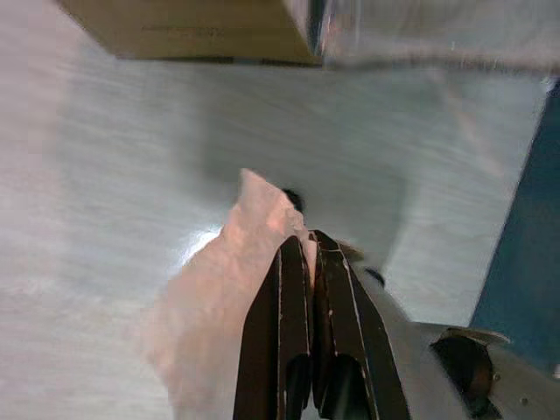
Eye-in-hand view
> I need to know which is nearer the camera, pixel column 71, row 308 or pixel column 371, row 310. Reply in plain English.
Of pixel column 71, row 308 and pixel column 371, row 310, the camera is closer to pixel column 371, row 310.
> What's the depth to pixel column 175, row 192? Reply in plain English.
The photo places pixel column 175, row 192 at a depth of 58 cm.
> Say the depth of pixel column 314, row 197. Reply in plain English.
The z-distance from the camera to pixel column 314, row 197 is 60 cm.
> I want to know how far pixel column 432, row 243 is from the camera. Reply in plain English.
The camera depth at pixel column 432, row 243 is 64 cm.
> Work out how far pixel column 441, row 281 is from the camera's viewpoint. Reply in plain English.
The photo places pixel column 441, row 281 at a depth of 65 cm.
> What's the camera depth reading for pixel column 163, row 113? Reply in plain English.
The camera's distance to pixel column 163, row 113 comes out to 57 cm.
